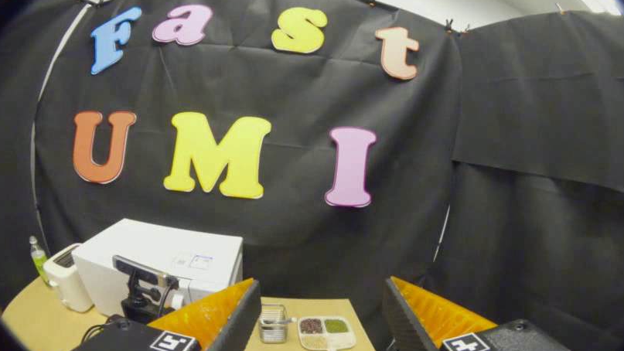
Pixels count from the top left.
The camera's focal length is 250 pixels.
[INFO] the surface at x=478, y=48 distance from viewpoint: 79.2 centimetres
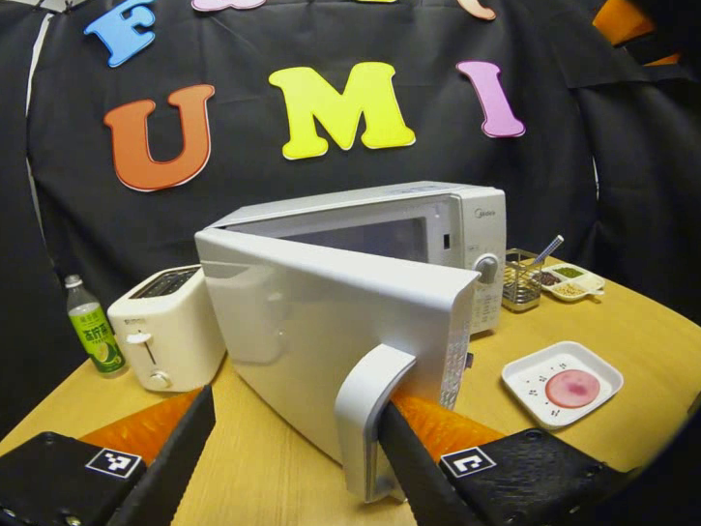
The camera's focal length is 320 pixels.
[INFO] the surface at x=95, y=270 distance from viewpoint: 58.5 centimetres
